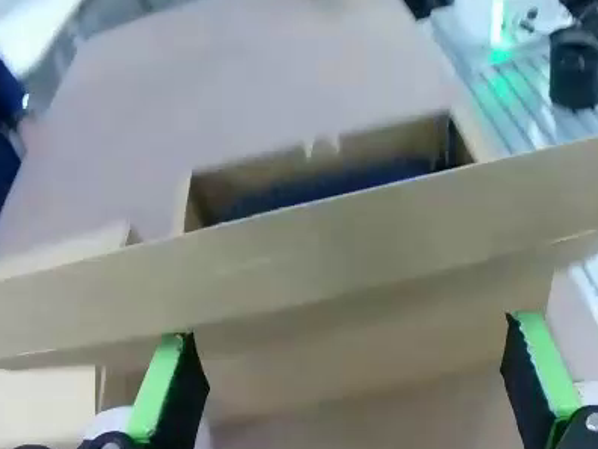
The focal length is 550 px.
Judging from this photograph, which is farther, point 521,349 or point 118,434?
point 521,349

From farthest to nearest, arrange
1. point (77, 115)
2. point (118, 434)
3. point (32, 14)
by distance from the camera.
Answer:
point (32, 14) → point (77, 115) → point (118, 434)

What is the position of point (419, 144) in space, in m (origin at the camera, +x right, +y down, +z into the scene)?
(0.121, -0.080, 0.539)

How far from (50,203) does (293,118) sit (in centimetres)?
31.5

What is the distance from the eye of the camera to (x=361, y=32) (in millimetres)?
735

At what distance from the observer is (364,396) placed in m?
0.359

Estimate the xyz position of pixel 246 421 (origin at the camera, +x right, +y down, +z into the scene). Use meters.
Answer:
(-0.038, 0.138, 0.368)

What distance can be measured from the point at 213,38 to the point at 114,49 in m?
0.227

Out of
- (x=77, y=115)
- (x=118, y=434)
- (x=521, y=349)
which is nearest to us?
(x=118, y=434)

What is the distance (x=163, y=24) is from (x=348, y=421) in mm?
837

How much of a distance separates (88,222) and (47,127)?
29.5cm

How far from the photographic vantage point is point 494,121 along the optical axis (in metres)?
0.745

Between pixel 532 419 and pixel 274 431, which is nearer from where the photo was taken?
pixel 532 419

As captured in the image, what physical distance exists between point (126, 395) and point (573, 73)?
69.9cm

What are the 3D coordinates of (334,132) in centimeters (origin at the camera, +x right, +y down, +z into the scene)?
(3.7, -9.8, 57.8)

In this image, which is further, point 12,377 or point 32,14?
point 32,14

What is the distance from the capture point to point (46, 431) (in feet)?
0.979

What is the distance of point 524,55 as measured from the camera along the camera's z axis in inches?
33.66

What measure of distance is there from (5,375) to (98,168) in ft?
1.189

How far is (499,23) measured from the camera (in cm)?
88.5

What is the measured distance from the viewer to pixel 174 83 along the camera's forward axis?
2.501 feet

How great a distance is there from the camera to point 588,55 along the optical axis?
678 millimetres

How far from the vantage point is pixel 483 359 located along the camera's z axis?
0.347 m
